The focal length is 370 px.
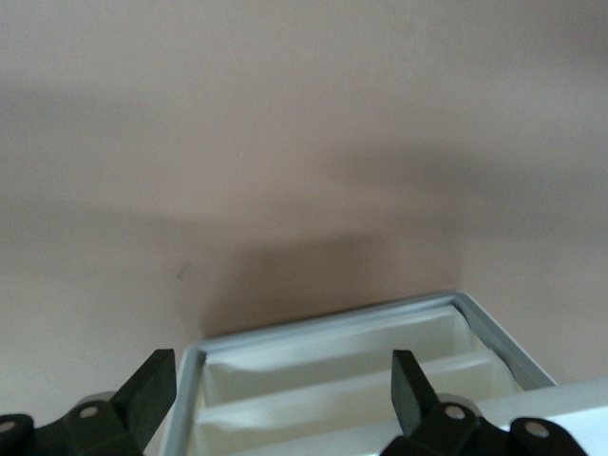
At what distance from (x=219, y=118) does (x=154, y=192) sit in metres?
0.083

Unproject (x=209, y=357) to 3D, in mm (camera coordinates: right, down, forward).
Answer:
(-93, 120, 350)

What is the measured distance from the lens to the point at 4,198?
0.958ft

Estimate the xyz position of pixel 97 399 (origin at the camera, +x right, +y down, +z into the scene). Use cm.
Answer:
(-6.4, 5.1, 11.2)

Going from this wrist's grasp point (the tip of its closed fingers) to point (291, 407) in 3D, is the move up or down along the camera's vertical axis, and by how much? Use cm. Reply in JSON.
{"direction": "down", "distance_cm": 7.9}

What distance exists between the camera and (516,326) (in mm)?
408

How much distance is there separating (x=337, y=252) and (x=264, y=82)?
0.161 meters

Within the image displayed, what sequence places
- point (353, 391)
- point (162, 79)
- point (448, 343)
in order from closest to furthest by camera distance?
point (162, 79)
point (353, 391)
point (448, 343)

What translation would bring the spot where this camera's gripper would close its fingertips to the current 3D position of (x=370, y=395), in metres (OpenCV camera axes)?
(0.062, 0.071, 0.134)

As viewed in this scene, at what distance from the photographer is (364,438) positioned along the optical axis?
0.181m

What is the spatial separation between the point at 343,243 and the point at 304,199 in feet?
0.187

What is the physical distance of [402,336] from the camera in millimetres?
362

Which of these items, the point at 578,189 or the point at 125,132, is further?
the point at 578,189

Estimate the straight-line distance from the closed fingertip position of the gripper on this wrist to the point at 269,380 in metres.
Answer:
0.211

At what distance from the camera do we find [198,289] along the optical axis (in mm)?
345

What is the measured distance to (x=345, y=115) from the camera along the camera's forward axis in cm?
29.5

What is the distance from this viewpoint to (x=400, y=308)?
0.365 metres

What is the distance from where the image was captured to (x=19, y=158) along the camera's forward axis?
0.923ft

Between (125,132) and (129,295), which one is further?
(129,295)

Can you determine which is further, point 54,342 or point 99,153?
point 54,342

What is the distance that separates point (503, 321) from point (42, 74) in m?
0.479

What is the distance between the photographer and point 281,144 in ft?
0.982

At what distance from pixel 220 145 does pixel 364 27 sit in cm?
14.1

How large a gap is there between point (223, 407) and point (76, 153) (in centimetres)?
23.1

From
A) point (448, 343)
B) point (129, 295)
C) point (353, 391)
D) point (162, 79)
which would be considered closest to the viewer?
point (162, 79)

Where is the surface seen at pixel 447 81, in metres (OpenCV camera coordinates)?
(0.113, -0.121, 0.293)

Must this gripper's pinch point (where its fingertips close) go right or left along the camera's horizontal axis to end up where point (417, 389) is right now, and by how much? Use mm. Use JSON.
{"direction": "right", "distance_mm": 46}
